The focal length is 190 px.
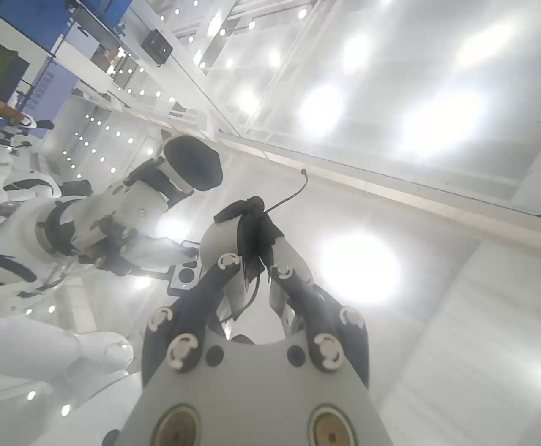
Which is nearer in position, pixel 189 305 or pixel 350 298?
pixel 189 305

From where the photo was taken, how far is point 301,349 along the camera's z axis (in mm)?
64

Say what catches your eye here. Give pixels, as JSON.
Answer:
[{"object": "thin black zip tie", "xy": [291, 197]}]

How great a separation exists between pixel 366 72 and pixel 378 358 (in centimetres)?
582.4

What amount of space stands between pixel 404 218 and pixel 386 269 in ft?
3.70

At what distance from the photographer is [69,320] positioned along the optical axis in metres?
5.14

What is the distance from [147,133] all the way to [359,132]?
6400mm

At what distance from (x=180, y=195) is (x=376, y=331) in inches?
203.11

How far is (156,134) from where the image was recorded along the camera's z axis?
635.9 cm

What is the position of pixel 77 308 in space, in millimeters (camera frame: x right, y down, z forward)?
(-5144, 2448, 5311)

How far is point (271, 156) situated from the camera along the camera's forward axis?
4.48 meters

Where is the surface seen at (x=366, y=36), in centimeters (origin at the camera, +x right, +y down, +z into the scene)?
(213.5, -370.5, 378.2)

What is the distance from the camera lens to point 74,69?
4.49 m

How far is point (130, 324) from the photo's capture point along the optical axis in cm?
518.5

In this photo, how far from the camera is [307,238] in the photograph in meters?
4.32

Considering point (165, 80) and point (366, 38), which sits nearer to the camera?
point (366, 38)

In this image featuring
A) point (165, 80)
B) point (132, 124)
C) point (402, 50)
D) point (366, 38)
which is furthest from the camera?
point (132, 124)

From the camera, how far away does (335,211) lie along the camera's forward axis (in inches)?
161.79
